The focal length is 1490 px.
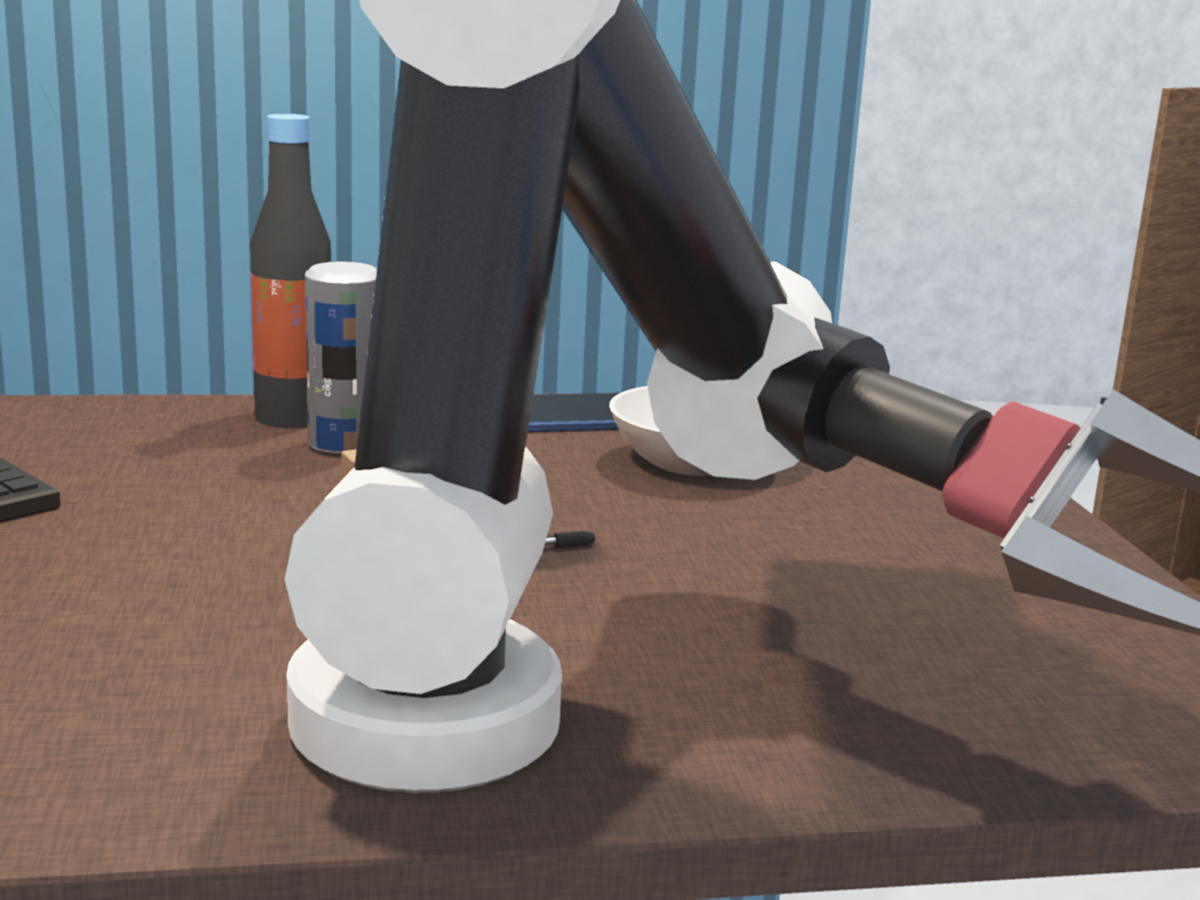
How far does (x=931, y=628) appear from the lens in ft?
2.80

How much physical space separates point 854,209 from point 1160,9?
1021 mm

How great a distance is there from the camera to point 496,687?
2.252 ft

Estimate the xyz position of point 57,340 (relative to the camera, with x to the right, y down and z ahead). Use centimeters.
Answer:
(-53.7, -10.8, 147.5)

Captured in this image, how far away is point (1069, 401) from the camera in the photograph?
15.258 ft

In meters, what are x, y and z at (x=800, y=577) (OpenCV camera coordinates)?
(0.123, 0.078, 0.914)

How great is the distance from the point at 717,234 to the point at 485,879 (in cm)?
31.3

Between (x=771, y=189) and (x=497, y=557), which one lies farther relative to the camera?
(x=771, y=189)

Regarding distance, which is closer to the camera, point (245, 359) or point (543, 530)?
point (543, 530)

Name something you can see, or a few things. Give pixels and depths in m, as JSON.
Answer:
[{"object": "plug", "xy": [571, 539], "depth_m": 0.936}]

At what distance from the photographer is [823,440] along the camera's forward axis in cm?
78.3

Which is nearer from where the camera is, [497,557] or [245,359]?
[497,557]

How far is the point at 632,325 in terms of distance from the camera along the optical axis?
1569 millimetres

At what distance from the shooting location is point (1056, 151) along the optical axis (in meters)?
4.41

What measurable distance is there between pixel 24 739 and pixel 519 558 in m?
0.25

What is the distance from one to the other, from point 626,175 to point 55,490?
1.613ft

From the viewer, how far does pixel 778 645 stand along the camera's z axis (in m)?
0.82

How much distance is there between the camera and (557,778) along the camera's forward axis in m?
0.68
